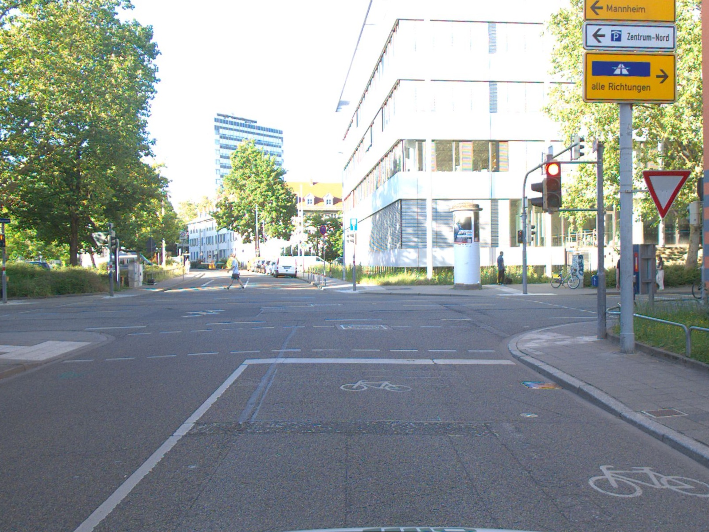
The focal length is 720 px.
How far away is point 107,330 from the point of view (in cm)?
1751

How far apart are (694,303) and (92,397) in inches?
419

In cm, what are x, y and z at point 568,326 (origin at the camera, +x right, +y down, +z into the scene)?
(496, 133, 1639)

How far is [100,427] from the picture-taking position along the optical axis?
7133mm

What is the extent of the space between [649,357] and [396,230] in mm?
39138

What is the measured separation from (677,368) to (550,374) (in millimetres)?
1728

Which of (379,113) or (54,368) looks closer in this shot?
(54,368)

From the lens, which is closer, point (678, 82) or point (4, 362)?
point (678, 82)

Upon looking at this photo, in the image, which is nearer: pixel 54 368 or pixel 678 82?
pixel 678 82

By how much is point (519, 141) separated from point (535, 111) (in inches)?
86.1

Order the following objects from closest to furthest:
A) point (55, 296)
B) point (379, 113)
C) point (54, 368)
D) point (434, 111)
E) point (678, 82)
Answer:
1. point (678, 82)
2. point (54, 368)
3. point (55, 296)
4. point (434, 111)
5. point (379, 113)

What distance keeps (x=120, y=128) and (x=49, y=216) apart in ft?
36.6

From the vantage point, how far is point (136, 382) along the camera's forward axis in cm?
982

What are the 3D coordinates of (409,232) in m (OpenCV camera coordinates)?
(3.65, -2.07, 47.06)

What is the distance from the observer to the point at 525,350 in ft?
41.2

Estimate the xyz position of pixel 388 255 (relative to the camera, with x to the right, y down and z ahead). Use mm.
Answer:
(2536, -769, 52781)

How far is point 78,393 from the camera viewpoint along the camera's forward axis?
915 centimetres

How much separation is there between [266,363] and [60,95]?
24102 millimetres

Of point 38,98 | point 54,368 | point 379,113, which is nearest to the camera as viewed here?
point 54,368

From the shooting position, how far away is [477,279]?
3609 centimetres

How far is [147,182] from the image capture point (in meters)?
47.4

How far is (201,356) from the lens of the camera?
12190mm

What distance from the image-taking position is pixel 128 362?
12.0m
